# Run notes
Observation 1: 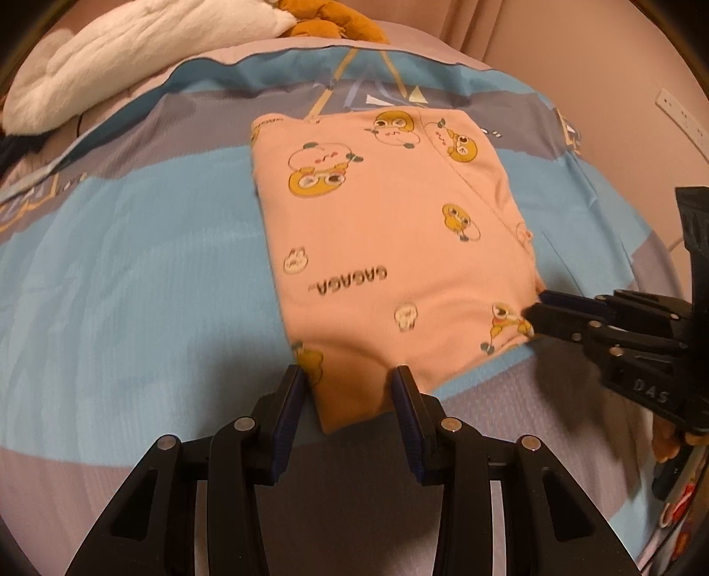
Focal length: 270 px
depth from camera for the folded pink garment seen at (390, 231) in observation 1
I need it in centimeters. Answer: The camera is 13.8 cm from the folded pink garment seen at (390, 231) in observation 1.
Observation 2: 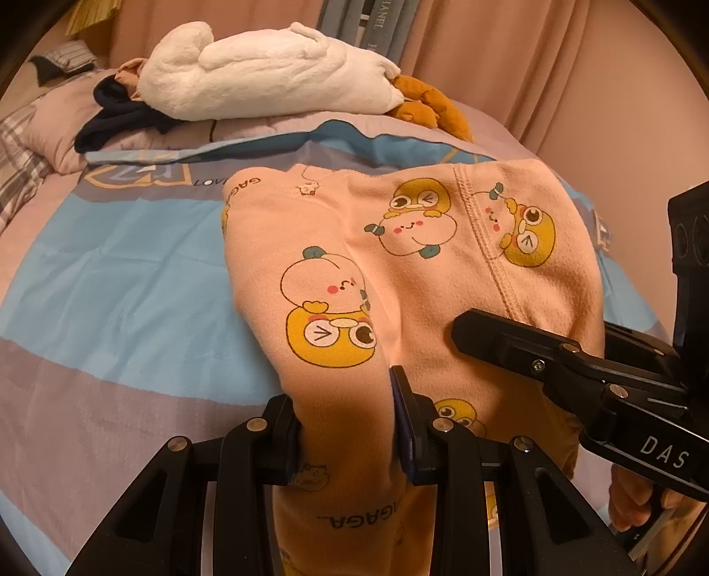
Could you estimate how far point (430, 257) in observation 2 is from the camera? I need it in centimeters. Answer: Around 11.8 cm.
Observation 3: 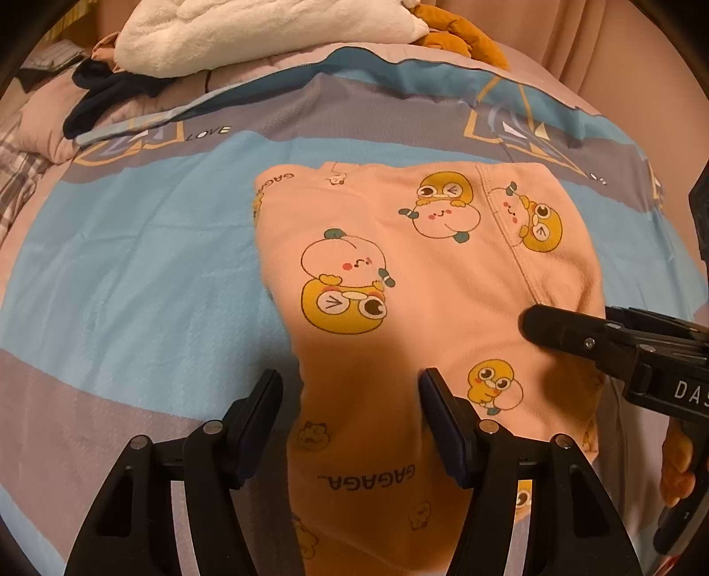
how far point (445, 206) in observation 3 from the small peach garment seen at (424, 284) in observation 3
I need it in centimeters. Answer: I'd say 4.9 cm.
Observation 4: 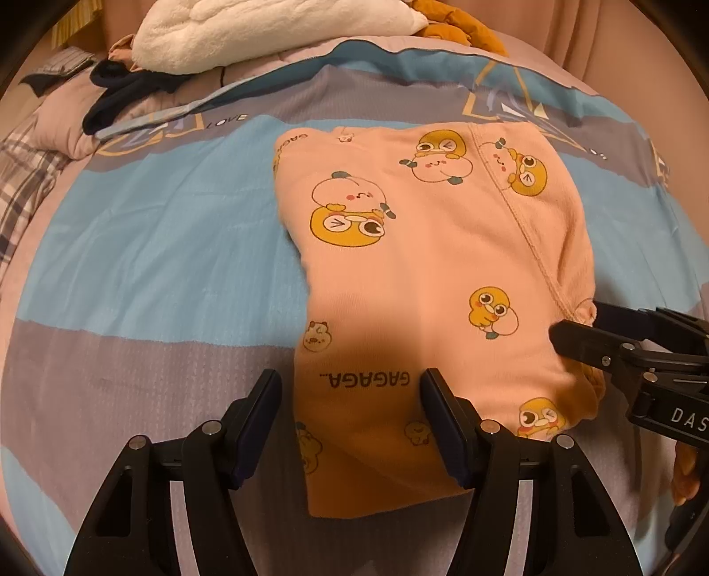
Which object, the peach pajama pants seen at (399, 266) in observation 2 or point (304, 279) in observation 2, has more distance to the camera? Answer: The peach pajama pants seen at (399, 266) in observation 2 is deeper.
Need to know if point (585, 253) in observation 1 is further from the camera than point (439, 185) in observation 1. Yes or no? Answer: Yes
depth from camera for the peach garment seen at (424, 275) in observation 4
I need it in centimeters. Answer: Somewhere near 12.6 cm.
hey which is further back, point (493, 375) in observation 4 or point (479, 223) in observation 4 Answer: Farther: point (479, 223) in observation 4
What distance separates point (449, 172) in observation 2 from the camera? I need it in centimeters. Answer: Roughly 12.4 cm from the viewpoint.
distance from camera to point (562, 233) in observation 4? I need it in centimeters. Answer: Looks like 11.3 cm.
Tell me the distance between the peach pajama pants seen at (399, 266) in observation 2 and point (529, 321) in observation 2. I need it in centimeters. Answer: Looks like 6.2 cm.
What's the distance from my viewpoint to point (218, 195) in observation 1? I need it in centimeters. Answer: It's roughly 16.8 cm from the lens.
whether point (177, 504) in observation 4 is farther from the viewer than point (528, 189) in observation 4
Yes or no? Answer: No
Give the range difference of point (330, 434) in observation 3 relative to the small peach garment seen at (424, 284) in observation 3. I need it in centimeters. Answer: Close to -3.4 cm.
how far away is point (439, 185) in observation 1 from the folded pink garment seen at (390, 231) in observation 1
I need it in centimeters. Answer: About 5.7 cm apart.
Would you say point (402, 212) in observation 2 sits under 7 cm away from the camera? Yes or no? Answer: No
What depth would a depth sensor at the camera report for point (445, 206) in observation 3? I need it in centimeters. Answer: That's 13.5 cm.
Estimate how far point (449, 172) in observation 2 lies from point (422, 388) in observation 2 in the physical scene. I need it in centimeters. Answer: Around 10.7 cm.
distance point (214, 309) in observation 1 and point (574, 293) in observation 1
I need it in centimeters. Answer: approx 26.4 cm
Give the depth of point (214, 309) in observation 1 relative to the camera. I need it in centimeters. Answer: Close to 12.8 cm.
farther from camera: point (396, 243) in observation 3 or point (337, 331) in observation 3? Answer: Point (396, 243) in observation 3 is more distant.
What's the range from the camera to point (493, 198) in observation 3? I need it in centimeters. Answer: Around 12.8 cm.
